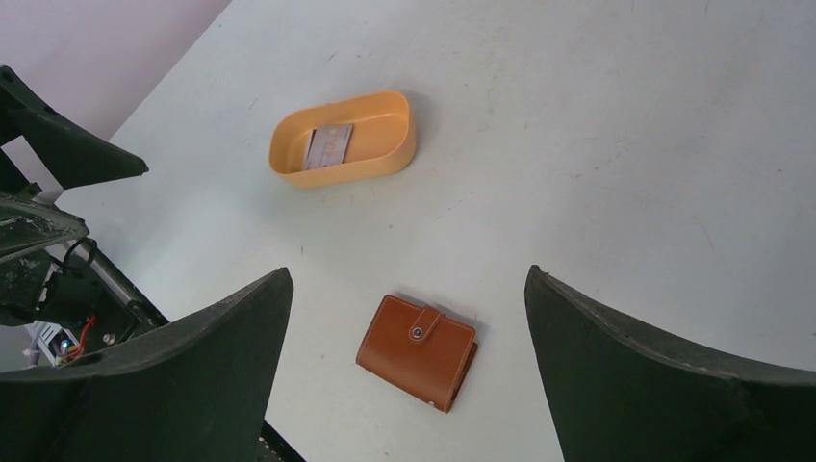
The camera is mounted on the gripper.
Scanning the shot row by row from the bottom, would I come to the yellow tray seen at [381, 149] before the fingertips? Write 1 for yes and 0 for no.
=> 0
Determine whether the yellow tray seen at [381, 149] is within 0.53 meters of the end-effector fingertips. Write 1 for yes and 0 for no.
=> 1
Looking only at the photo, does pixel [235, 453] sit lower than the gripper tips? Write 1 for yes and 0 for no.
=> 1
